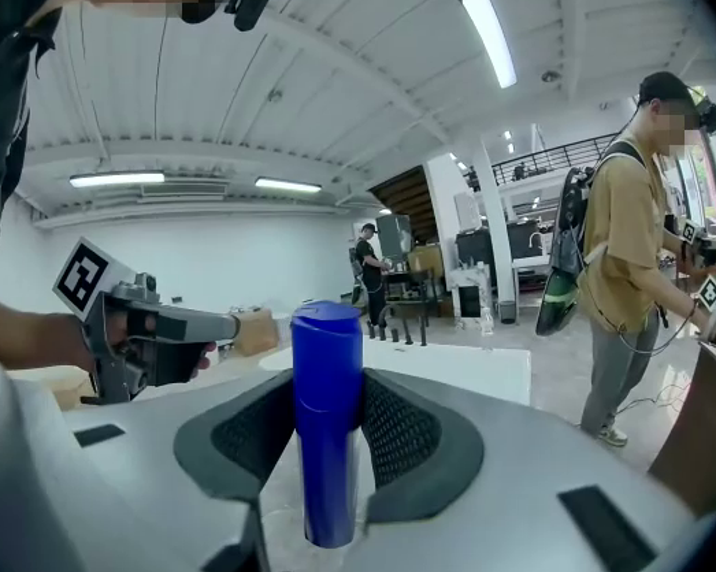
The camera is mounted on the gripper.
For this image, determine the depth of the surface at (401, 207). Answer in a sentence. The surface at (401, 207) is at a depth of 421.7 centimeters.
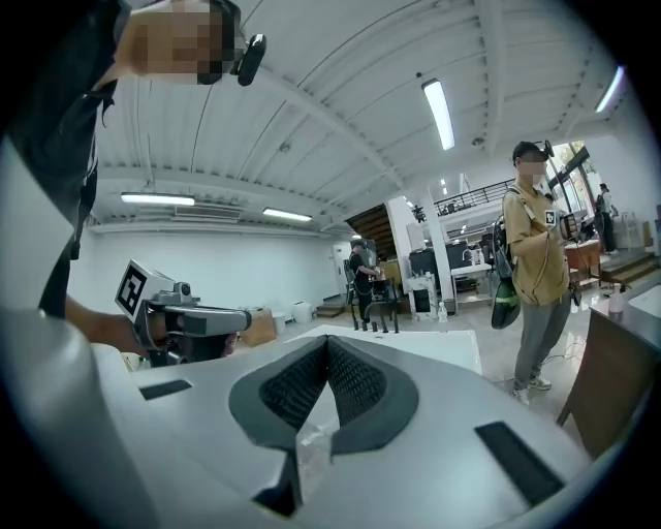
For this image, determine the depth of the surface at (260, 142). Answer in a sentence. The surface at (260, 142) is at a depth of 152.6 centimeters.
